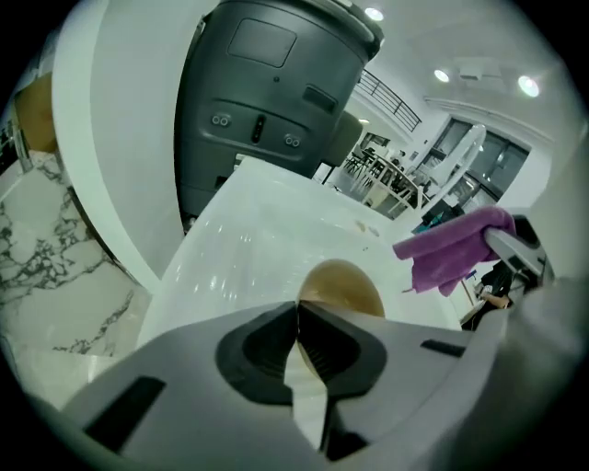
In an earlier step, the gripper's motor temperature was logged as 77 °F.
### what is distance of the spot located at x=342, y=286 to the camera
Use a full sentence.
The depth of the spot located at x=342, y=286 is 14.4 cm.

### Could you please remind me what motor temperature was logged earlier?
77 °F

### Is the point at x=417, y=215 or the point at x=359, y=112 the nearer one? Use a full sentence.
Checking the point at x=417, y=215 against the point at x=359, y=112, the one with less depth is the point at x=417, y=215.

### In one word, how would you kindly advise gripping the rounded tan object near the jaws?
Gently

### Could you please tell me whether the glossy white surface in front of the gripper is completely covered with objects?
No, most of the white surface is empty.

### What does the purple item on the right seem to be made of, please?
It seems to be made of soft fabric.

